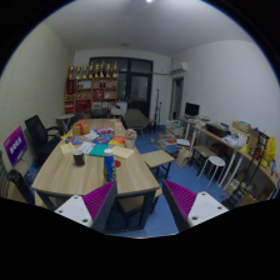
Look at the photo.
* **depth to the long wooden table seen at (69,178):** 52 cm.
* **measured depth of the monitor seen at (192,110):** 275 cm.
* **pixel (108,63) or the wooden chair seen at (159,159) nearer camera:** The wooden chair seen at (159,159).
